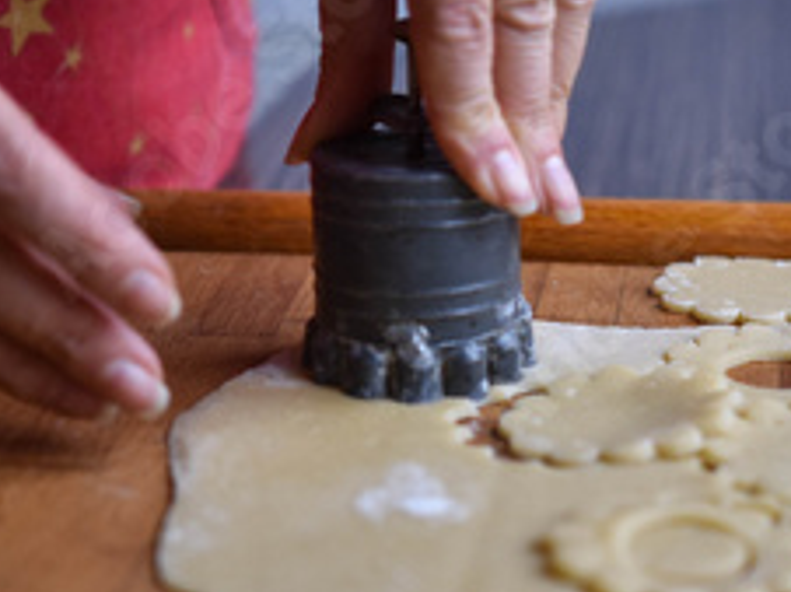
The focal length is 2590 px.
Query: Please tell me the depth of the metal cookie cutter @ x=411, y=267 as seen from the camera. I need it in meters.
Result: about 0.500 meters
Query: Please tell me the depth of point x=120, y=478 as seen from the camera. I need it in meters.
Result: about 0.483 meters
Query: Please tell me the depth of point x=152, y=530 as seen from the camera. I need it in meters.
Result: about 0.465 meters
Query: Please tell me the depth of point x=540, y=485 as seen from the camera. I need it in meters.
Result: about 0.479 meters
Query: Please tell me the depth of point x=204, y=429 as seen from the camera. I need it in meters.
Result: about 0.498 meters
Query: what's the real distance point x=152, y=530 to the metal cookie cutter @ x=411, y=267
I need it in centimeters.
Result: about 7.2 centimeters
